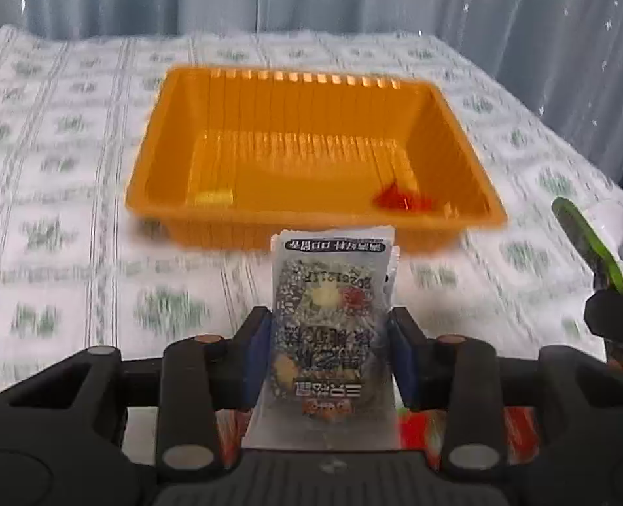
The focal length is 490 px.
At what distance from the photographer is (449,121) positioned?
42.8 centimetres

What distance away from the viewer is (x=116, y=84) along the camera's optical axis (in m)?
0.55

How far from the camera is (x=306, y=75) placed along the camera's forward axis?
1.493ft

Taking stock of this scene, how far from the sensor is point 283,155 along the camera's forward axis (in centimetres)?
47.0

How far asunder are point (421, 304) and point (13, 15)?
0.74m

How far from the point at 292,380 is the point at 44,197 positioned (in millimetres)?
342

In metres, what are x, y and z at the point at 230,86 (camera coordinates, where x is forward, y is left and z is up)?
(0.450, 0.080, 0.160)

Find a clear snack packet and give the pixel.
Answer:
(328, 308)

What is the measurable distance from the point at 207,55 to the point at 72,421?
65.0 cm

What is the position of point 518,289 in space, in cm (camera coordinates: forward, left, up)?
(37.6, -16.9, -3.3)

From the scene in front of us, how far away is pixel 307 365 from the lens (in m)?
0.15

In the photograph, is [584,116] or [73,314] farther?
[584,116]

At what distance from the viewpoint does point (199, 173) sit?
0.43 meters

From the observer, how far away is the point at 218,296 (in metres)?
0.34

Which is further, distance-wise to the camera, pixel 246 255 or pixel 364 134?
pixel 364 134

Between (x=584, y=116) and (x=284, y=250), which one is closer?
(x=284, y=250)

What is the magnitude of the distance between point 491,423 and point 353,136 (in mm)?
447

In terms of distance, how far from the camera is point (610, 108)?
3.769ft
